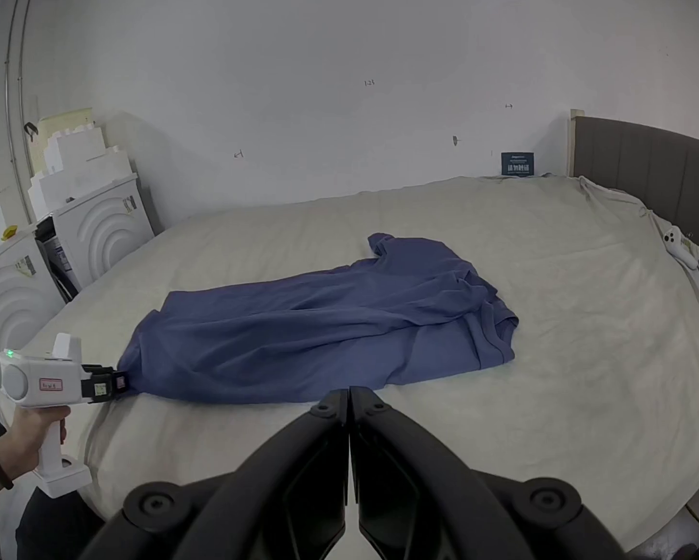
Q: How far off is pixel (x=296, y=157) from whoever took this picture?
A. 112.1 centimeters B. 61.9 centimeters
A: A
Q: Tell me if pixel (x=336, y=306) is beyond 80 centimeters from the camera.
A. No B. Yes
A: A
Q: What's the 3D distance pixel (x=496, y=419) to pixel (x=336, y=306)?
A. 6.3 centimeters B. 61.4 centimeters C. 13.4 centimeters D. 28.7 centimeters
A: D
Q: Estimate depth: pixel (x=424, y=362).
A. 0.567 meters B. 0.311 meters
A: B
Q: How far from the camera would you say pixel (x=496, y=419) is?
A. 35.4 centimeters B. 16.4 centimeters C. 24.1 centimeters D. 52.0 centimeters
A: C
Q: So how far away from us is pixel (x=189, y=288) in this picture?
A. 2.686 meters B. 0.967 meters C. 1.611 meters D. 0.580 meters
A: D
